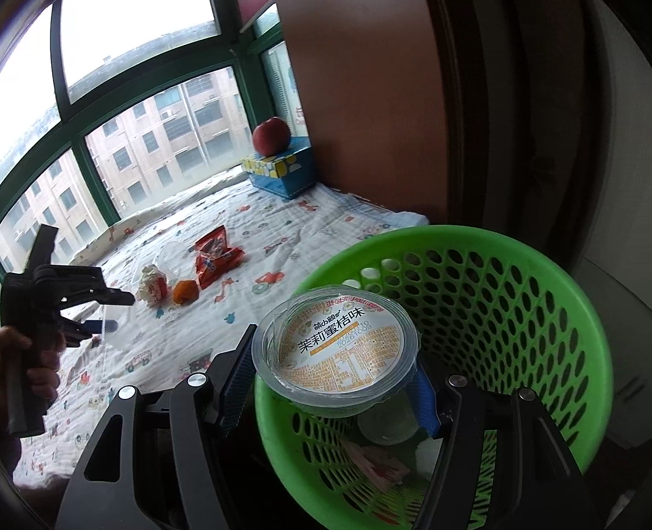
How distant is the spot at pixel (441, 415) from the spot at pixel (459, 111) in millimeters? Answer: 279
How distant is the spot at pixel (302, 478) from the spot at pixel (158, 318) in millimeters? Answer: 328
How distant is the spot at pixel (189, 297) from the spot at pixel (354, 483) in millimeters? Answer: 317
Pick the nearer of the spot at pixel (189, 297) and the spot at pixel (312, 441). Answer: spot at pixel (312, 441)
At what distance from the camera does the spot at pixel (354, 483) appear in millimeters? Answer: 149
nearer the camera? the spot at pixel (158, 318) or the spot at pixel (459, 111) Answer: spot at pixel (459, 111)
